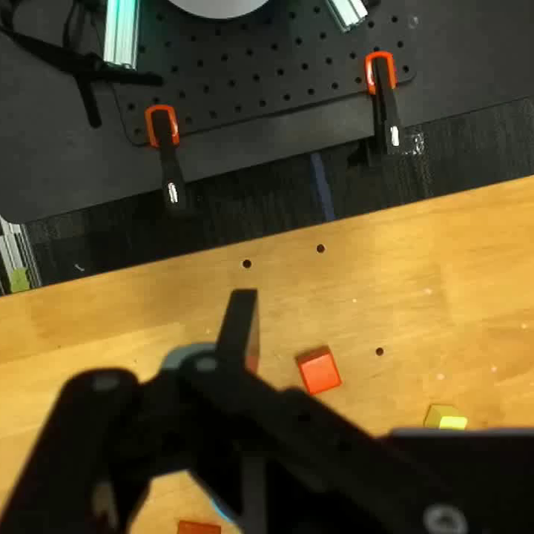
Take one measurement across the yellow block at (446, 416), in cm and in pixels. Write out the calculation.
Real span ≈ 4.5 cm
Edge pixels: (426, 415), (467, 418)
Span in the image = √((467 − 426)² + (418 − 415)²) = 41 px
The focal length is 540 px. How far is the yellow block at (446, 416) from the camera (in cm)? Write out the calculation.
Distance from the camera = focal length × real span / span in the image = 540 × 4.5 / 41 = 59.3 cm
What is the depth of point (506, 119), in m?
1.399
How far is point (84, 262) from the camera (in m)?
1.337
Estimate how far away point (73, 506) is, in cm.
7.7
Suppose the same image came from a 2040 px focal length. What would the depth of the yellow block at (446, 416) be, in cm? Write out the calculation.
Distance from the camera = focal length × real span / span in the image = 2040 × 4.5 / 41 = 223.9 cm
